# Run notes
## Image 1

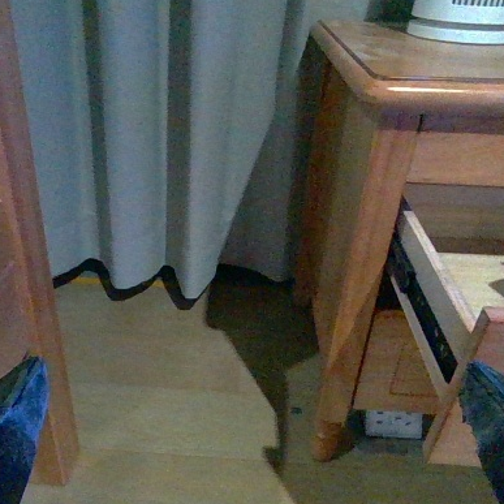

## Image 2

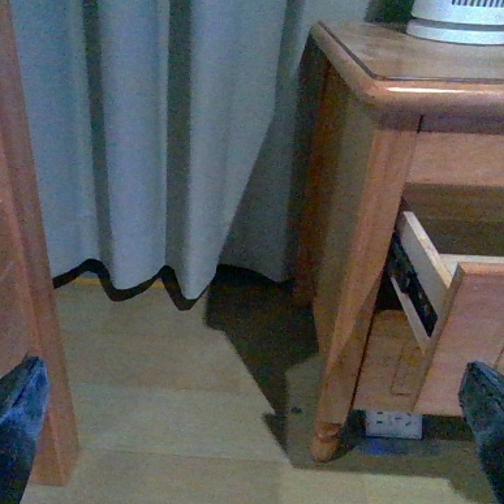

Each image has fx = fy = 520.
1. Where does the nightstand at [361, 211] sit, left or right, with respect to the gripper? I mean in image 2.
Right
